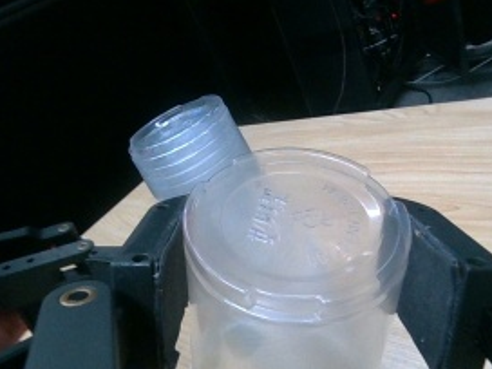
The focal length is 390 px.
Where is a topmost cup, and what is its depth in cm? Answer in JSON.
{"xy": [189, 141], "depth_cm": 16.4}
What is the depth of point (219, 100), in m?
0.175
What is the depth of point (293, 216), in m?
0.092
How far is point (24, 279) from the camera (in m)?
0.171
